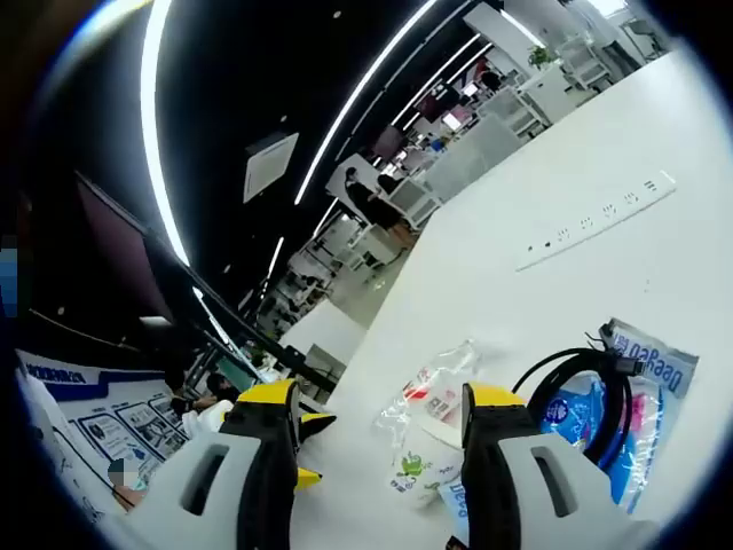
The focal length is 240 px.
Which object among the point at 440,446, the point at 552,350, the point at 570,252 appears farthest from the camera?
the point at 570,252

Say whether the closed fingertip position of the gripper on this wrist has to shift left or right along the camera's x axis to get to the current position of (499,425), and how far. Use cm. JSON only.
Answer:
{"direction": "right", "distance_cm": 3.3}

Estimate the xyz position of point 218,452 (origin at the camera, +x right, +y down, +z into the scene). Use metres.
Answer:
(-0.049, 0.053, 0.047)

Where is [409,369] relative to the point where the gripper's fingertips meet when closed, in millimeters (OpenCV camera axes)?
(41, 97, 255)

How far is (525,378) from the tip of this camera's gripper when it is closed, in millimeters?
119

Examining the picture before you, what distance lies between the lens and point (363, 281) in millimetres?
4685

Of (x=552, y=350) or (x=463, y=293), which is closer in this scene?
(x=552, y=350)

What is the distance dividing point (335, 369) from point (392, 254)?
2.48 metres

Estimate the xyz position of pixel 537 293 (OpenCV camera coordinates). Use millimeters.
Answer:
(201, 19, 257)

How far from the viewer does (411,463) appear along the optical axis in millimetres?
161

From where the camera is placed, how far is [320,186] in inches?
177.18

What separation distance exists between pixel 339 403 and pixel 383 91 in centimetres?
556.2

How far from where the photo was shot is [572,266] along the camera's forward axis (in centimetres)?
22.7

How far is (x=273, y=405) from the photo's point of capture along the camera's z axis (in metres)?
0.08

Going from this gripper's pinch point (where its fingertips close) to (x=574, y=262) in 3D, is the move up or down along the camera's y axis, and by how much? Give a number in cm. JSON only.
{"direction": "up", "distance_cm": 7.5}

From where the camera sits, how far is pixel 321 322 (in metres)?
2.01

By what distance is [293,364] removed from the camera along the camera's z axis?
603mm

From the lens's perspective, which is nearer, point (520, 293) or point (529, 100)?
point (520, 293)

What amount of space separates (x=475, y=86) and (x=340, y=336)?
5406 millimetres

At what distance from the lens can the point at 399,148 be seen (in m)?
3.17

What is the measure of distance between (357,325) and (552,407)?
2069mm

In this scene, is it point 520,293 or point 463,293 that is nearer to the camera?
point 520,293

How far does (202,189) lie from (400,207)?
251.3 cm

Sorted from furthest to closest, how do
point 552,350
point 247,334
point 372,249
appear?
point 372,249 > point 247,334 > point 552,350

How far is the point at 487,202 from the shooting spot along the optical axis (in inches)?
23.57

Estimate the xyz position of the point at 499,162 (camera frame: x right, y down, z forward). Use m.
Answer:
(0.480, -0.460, 0.788)

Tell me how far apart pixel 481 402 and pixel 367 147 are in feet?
17.67
